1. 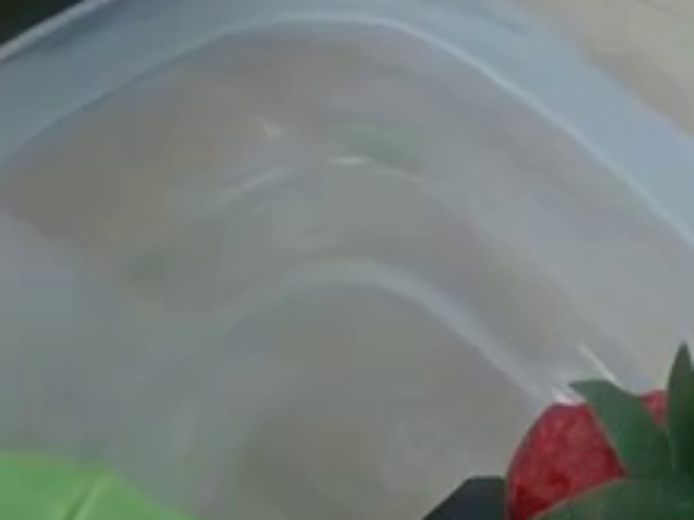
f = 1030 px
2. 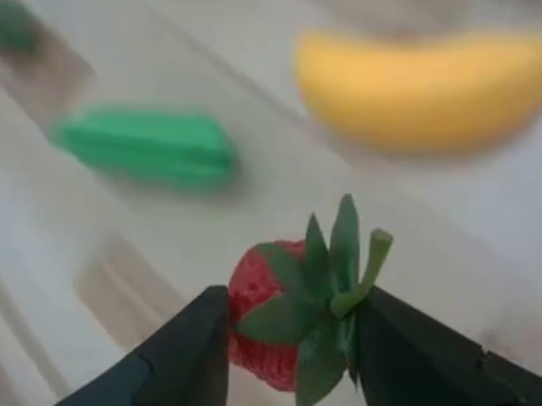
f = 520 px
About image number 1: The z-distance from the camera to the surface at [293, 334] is 19.4 centimetres.
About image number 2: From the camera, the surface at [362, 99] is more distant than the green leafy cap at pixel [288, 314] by 8.7 centimetres.
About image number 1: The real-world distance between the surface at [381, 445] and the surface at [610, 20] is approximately 9.7 centimetres.
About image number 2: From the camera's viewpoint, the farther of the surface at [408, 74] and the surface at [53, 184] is the surface at [53, 184].
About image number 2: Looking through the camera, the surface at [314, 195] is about 21.9 centimetres away.
